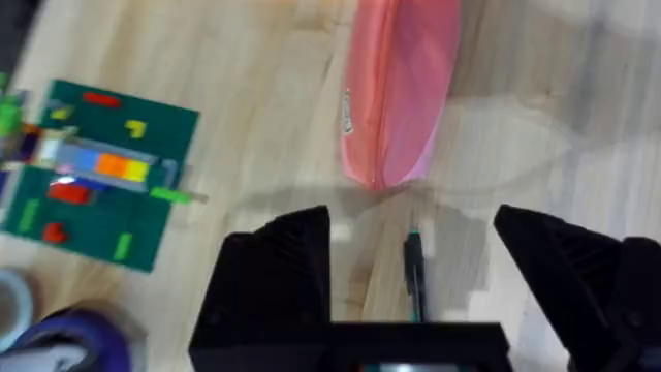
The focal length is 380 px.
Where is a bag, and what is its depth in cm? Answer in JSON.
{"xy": [405, 41], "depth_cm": 28.5}
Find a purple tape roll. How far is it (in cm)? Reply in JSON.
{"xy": [79, 324], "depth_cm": 30.5}
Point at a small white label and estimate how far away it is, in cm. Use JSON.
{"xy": [347, 127], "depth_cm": 33.4}
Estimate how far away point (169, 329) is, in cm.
35.0
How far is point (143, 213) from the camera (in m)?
0.363
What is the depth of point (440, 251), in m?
0.345
